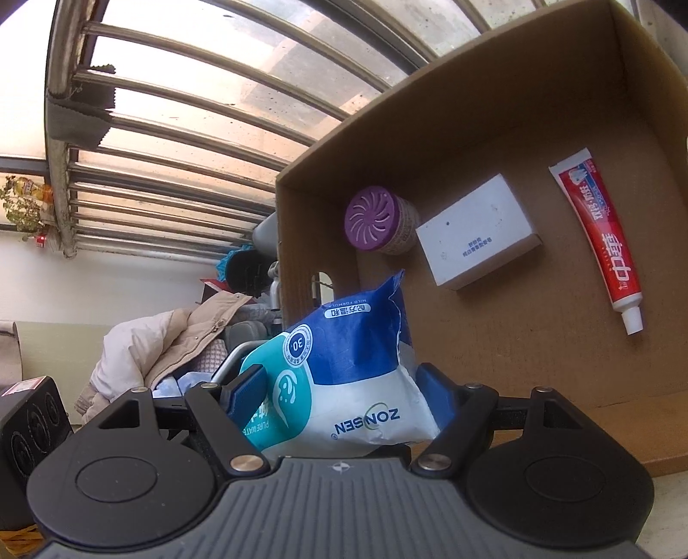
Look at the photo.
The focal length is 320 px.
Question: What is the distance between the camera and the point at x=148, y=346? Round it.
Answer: The depth is 58 cm.

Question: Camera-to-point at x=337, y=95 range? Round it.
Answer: I'd say 52 cm.

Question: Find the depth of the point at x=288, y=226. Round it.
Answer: Roughly 32 cm from the viewpoint.

